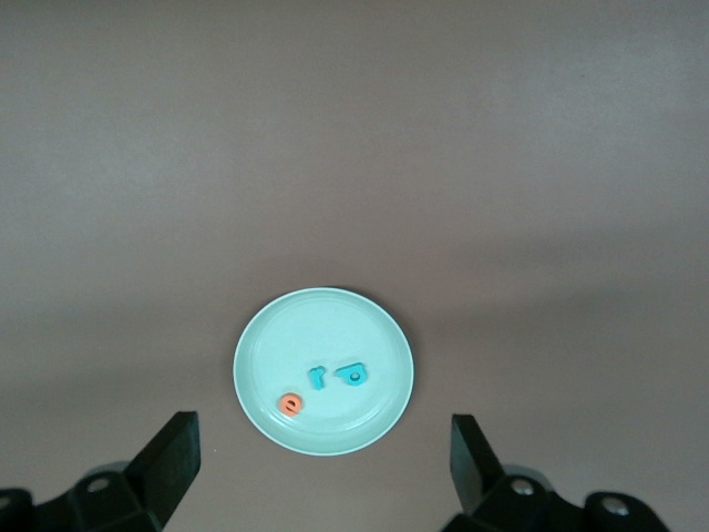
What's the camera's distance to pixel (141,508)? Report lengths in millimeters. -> 106 mm, roughly.
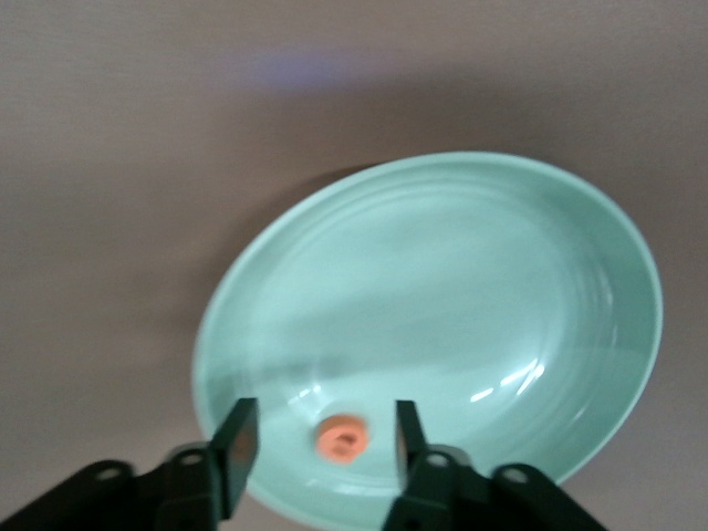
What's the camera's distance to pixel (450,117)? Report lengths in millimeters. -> 160 mm, roughly.
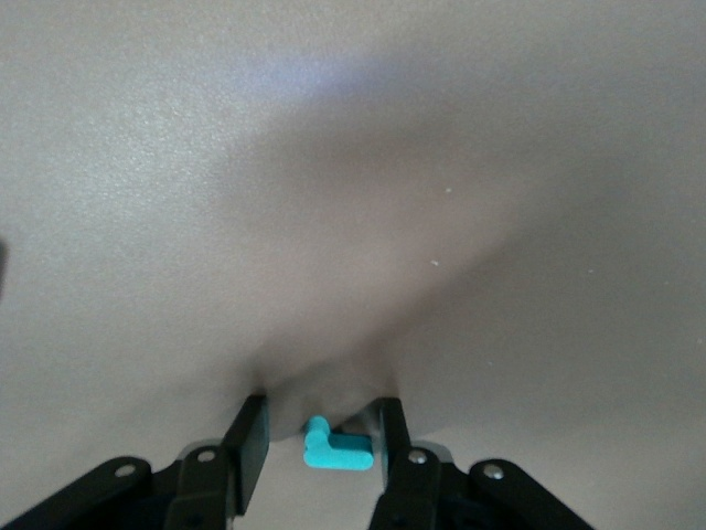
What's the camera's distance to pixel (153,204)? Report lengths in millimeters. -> 135 mm, roughly.
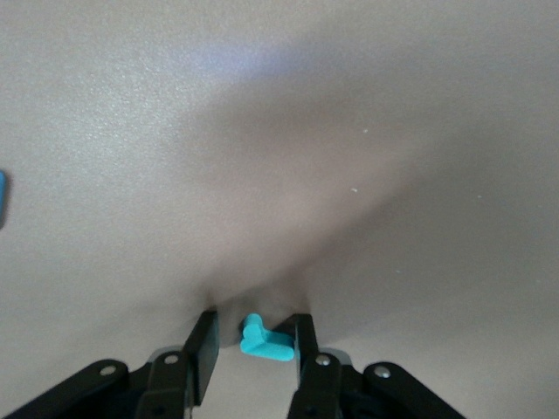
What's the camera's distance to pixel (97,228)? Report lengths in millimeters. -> 143 mm, roughly.
